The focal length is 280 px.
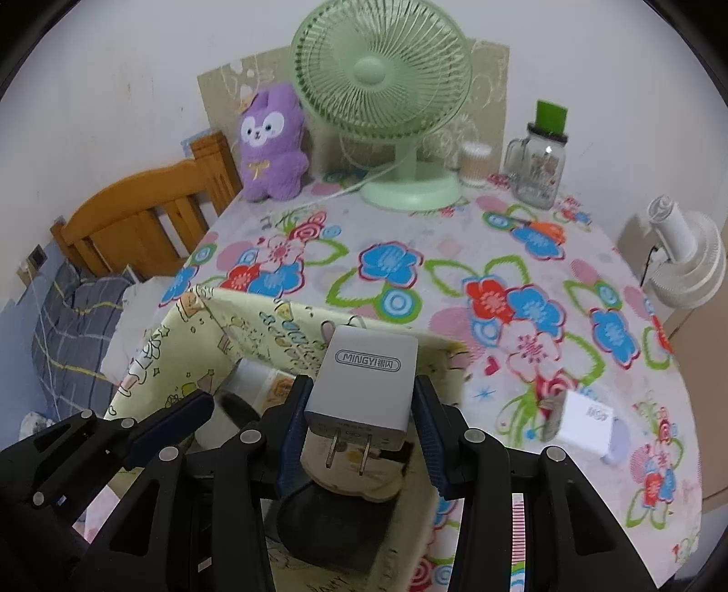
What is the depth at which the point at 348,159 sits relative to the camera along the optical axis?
0.50m

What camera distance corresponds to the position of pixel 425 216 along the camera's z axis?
38.1 cm

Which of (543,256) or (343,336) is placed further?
(543,256)

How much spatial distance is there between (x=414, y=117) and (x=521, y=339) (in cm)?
26.9

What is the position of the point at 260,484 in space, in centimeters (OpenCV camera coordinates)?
(-2.7, 4.7, 6.2)

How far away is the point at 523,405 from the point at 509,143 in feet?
1.63

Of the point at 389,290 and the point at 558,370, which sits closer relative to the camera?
the point at 558,370

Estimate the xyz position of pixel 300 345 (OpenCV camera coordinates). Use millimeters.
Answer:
(-40, 22, 179)

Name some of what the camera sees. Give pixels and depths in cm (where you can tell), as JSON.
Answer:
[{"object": "glass jar", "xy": [539, 164]}, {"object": "purple plush", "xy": [271, 141], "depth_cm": 38.8}, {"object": "green fan", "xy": [387, 82], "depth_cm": 22.3}, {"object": "white charger", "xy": [366, 383], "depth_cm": 10.5}, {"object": "flowered worktop", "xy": [410, 273], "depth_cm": 30.5}]

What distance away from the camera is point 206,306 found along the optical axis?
0.19 m

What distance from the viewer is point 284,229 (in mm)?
394

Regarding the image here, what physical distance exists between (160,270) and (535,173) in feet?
3.26

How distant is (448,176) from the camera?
16.58 inches

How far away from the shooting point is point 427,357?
0.468 ft

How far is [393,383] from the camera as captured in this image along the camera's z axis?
0.10m

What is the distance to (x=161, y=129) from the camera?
0.41 metres

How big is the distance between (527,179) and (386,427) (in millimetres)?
459

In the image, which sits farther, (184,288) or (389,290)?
(184,288)
